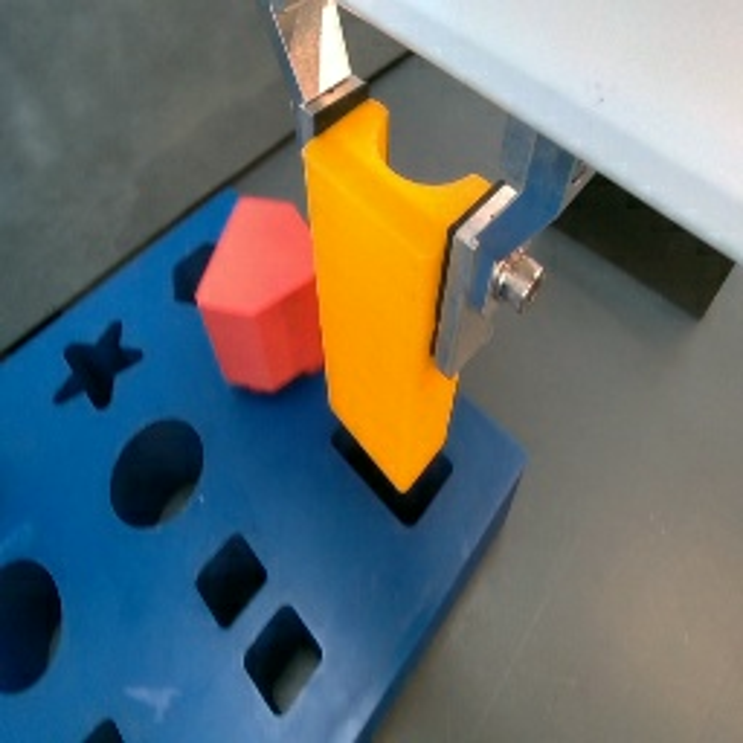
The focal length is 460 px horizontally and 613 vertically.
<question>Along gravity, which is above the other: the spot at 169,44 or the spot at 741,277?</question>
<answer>The spot at 169,44.</answer>
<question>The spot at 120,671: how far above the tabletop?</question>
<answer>About 4.8 centimetres.</answer>
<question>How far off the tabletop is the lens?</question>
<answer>About 23.1 centimetres.</answer>
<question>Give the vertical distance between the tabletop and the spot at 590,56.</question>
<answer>About 19.9 centimetres.</answer>
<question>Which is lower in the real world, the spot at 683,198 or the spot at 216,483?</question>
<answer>The spot at 216,483.</answer>
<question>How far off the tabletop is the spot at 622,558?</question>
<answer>About 0.0 centimetres.</answer>
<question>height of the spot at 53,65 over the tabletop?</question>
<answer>About 8.4 centimetres.</answer>
